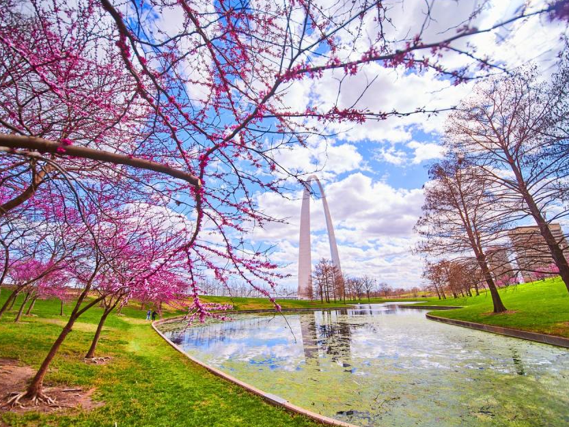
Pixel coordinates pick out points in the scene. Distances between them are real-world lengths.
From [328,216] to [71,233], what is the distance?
45.6m

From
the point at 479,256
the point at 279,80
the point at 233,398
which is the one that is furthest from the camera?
the point at 479,256

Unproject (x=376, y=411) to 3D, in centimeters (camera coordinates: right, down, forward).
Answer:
(158, 346, 477)

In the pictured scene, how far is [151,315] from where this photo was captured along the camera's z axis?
2551 cm

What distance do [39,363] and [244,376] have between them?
555 centimetres

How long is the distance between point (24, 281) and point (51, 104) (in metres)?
18.3

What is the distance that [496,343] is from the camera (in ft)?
33.4

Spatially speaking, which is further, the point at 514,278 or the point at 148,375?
the point at 514,278

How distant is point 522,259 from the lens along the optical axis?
12.6 metres

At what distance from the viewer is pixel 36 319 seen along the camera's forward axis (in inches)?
581

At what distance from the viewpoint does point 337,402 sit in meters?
5.20

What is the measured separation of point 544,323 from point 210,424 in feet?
44.7

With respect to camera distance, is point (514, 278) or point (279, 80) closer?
point (279, 80)

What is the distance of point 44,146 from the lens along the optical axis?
188cm

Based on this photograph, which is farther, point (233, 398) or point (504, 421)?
point (233, 398)

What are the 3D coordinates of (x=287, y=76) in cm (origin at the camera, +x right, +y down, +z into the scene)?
(2, -108, 214)

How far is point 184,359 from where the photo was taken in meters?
9.04

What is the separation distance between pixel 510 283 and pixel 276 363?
44.7 ft

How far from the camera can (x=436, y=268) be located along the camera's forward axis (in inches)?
589

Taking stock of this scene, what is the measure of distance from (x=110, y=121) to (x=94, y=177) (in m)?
0.79

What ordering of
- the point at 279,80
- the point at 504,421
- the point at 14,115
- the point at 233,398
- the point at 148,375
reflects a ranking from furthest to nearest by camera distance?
1. the point at 148,375
2. the point at 233,398
3. the point at 504,421
4. the point at 14,115
5. the point at 279,80

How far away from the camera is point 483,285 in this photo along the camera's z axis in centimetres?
1810

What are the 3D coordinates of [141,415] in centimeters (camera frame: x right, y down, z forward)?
(-252, 353, 462)
